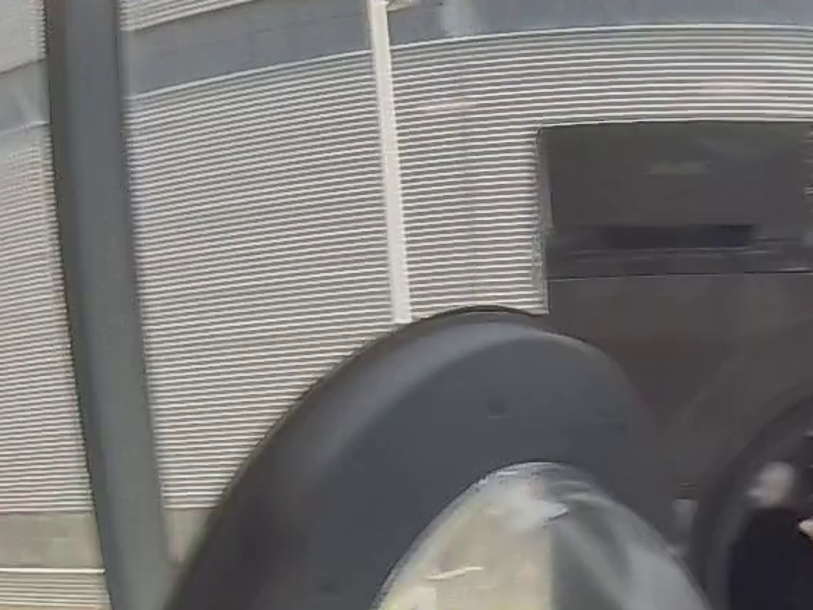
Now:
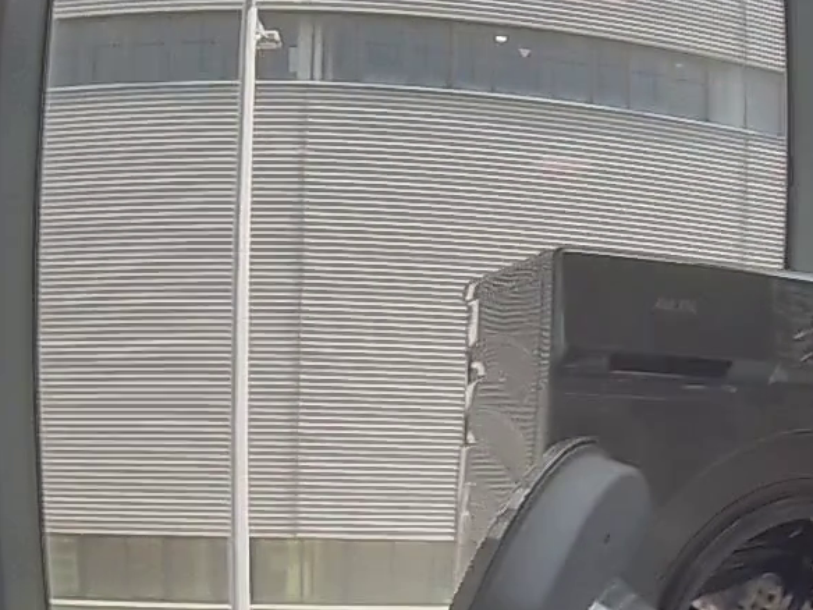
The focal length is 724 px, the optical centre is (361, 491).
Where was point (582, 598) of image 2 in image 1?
[448, 471]
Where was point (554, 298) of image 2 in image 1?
[541, 178]
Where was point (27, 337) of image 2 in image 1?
[129, 324]
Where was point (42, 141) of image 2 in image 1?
[127, 140]
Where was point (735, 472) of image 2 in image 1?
[781, 357]
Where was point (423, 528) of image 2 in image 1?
hidden
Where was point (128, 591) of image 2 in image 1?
hidden
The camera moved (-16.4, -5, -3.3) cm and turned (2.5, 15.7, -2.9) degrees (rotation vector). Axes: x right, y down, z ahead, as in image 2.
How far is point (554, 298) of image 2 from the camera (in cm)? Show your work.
In image 1: (541, 178)
Lens distortion: too large to triangulate
Depth by eye ≈ 58.3 cm
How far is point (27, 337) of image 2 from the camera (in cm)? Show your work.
In image 1: (129, 324)
Lens distortion: too large to triangulate
Depth by eye ≈ 114.7 cm
